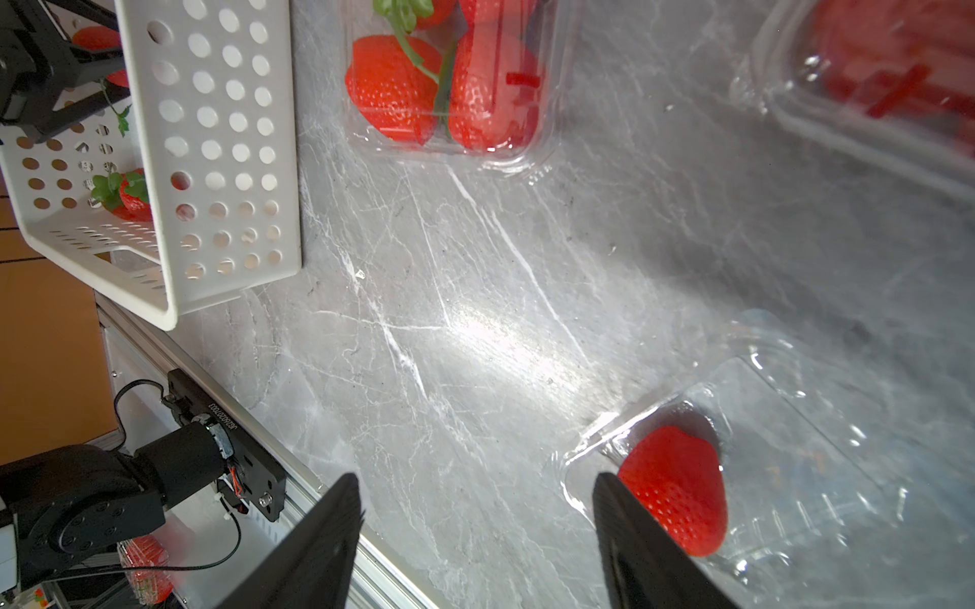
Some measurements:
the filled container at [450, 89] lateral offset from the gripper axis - 0.01 meters left
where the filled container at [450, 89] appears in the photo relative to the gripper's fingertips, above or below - above
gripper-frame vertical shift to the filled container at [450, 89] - 0.10 meters up
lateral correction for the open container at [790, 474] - right
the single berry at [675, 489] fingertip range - 0.08 meters
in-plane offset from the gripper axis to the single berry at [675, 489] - 0.07 meters right; 0.03 meters down
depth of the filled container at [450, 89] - 0.13 meters
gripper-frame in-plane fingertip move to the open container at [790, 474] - 0.12 meters right; 0.03 meters down
